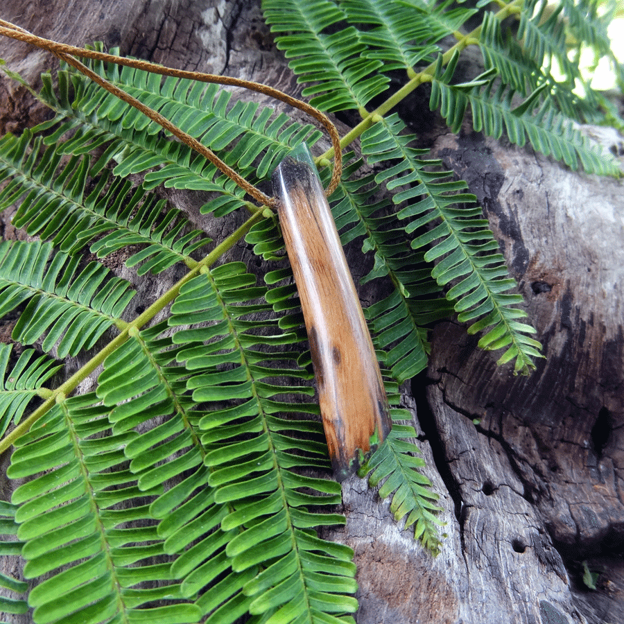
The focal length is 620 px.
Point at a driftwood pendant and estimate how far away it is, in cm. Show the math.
Location: (331, 318)
Edges: (292, 157), (361, 460)
Apparent size = √((361 − 292)² + (460 − 157)²) = 311 px
Physical size ≈ 4.9 cm
Distance = focal length × physical size / apparent size = 620 × 4.9 / 311 = 9.8 cm
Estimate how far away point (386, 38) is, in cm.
12.8
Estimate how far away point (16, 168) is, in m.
0.119
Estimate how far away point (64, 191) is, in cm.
11.6
